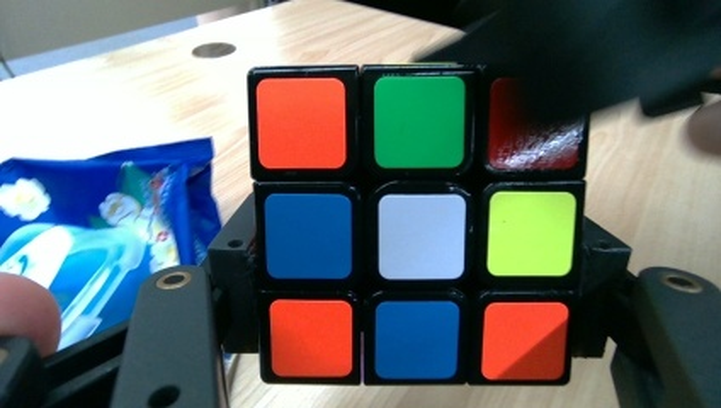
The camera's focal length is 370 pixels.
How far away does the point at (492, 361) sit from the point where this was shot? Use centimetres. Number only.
7.3
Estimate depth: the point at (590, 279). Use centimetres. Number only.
7.3
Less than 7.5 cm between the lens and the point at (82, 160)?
No.
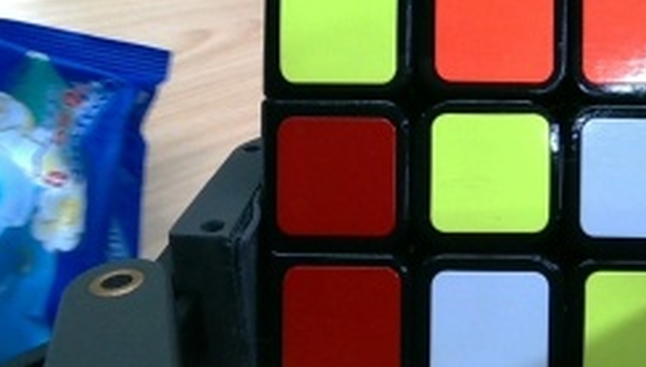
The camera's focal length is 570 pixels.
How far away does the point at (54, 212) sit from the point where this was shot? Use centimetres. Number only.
18.6
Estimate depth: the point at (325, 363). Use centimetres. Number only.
8.5
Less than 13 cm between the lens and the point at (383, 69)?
Yes.
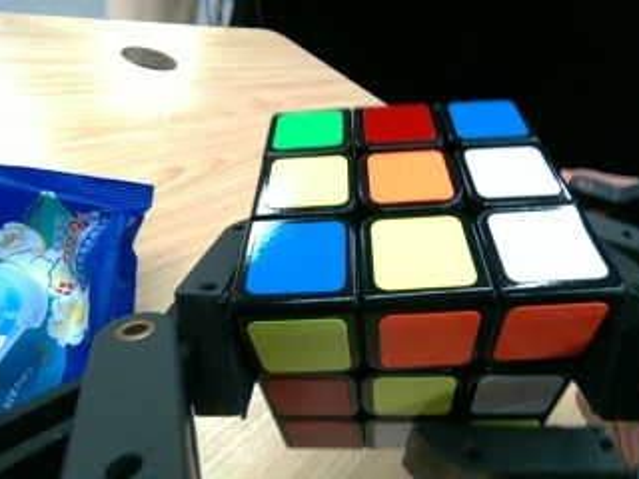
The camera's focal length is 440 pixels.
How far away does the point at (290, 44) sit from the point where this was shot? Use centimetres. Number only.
60.4
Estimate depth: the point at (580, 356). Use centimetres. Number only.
7.1
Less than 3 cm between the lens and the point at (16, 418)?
No.
